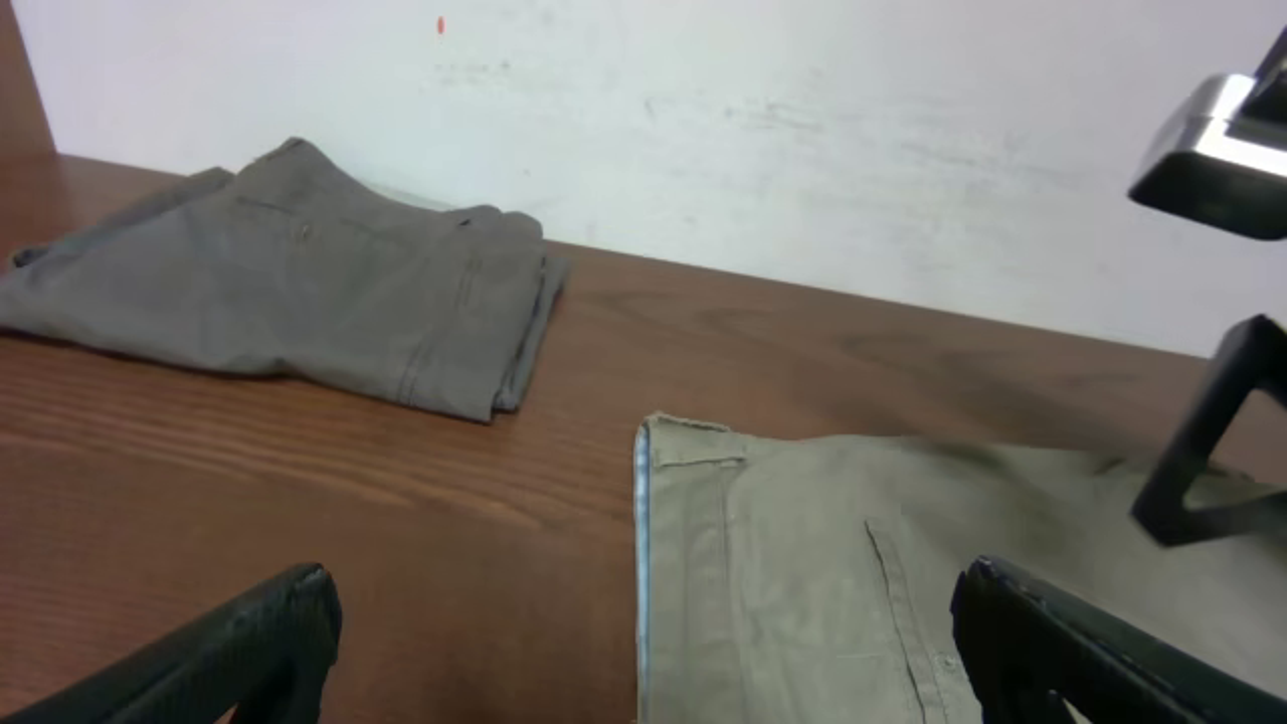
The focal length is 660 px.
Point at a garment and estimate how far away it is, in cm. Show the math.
Position in the image: (266, 272)
Endpoints: (94, 226), (549, 309)
Apparent size = √((549 − 94)² + (309 − 226)²) = 463 px
True size ≈ 30.8 cm
Depth = focal length × true size ÷ apparent size = 660 × 30.8 ÷ 463 = 43.9 cm
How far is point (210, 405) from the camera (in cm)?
35.4
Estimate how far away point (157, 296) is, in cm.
37.6
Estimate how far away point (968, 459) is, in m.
0.417
